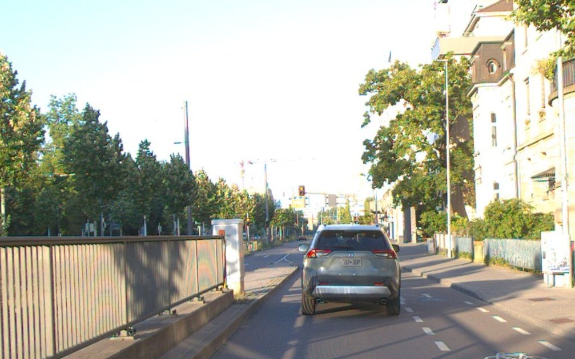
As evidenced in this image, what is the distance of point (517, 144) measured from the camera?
49124mm

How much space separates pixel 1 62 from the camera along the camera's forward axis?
88.5 feet

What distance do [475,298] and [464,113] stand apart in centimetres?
4120

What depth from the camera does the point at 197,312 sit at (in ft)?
43.8

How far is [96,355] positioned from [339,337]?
6012 millimetres

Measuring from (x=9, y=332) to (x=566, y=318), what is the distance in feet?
38.7

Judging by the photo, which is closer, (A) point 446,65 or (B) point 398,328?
(B) point 398,328

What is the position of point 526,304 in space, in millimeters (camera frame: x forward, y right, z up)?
(19034, 5019, -2502)

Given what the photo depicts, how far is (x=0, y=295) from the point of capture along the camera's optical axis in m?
6.00

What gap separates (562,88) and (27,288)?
24.5 meters

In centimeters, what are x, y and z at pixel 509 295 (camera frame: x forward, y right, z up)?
(2174, 531, -265)

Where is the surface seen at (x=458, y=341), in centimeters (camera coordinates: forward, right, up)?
(1335, 251, -227)

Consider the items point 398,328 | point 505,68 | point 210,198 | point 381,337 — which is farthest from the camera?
point 210,198

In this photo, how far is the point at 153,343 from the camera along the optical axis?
9.82 m

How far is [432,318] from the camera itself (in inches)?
663

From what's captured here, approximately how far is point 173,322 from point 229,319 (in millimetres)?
3582

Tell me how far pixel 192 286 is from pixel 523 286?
1306 centimetres

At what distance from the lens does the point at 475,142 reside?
56677 millimetres

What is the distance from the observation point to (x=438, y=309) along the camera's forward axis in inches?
748

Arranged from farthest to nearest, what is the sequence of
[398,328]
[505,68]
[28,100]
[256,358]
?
[505,68]
[28,100]
[398,328]
[256,358]

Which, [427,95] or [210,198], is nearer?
[427,95]

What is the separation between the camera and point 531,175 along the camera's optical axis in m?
47.4

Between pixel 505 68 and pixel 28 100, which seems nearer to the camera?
pixel 28 100
